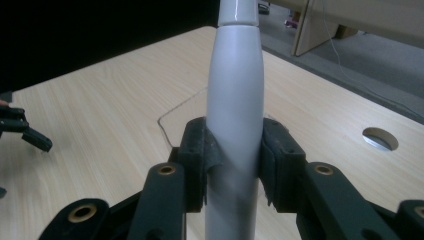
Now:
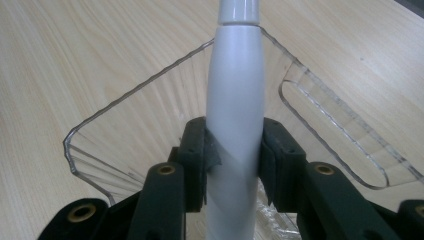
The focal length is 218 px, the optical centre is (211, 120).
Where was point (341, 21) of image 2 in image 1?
[281, 85]
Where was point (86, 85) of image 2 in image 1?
[137, 127]
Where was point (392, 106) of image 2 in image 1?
[312, 125]
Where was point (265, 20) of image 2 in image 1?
hidden
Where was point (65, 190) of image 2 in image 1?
[129, 178]
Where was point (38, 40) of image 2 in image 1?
[107, 107]
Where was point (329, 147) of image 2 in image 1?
hidden
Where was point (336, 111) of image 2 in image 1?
hidden
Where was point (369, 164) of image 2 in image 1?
hidden
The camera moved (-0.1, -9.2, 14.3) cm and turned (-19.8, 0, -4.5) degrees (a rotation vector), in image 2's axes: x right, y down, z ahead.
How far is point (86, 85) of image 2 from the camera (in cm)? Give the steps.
Same point in image 1: (137, 127)
Lens distortion: small
With the camera's turn undone = (137, 127) rotated by (19.8, 0, 4.5) degrees = (136, 43)
Shift in x = 136 − 86 = 50 px
Pixels from centre = 136 − 211 = -75 px
Depth = (focal length × move right − pixels from centre × move ahead) / shift = (218 × (-0.1) − (-75) × 14.3) / 50 = (-21.8 − (-1072.5)) / 50 = 1050.7 / 50 = 21.0 cm
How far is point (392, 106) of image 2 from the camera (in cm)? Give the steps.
Same point in image 1: (312, 125)
Lens distortion: small
With the camera's turn undone = (312, 125) rotated by (19.8, 0, 4.5) degrees = (319, 56)
Shift in x = 319 − 392 = -73 px
Pixels from centre = 319 − 211 = 108 px
Depth = (focal length × move right − pixels from centre × move ahead) / shift = (218 × (-0.1) − 108 × 14.3) / (-73) = (-21.8 − 1544.4) / (-73) = -1566.2 / (-73) = 21.5 cm
